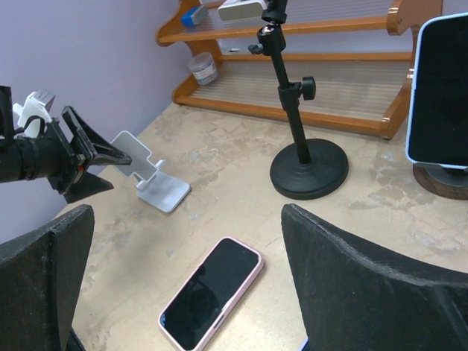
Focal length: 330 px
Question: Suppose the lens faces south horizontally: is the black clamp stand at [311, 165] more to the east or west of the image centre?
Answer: West

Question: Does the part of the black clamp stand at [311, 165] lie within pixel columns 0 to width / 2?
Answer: No

